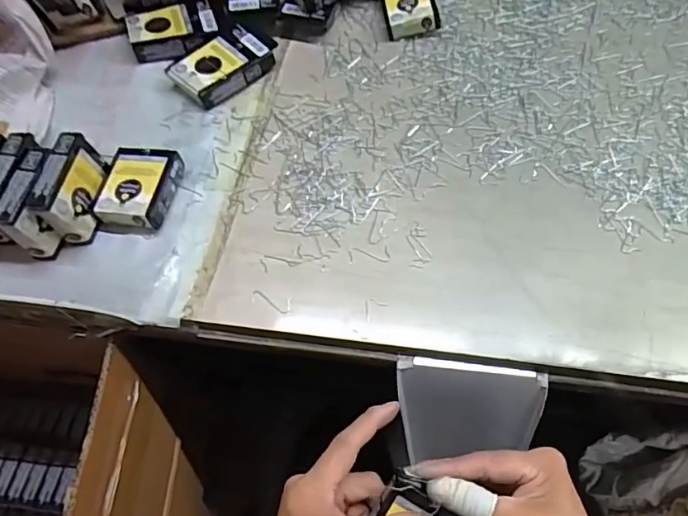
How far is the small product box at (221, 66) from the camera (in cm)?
51.3
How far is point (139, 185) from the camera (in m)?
0.441
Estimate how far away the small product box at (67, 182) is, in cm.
43.0
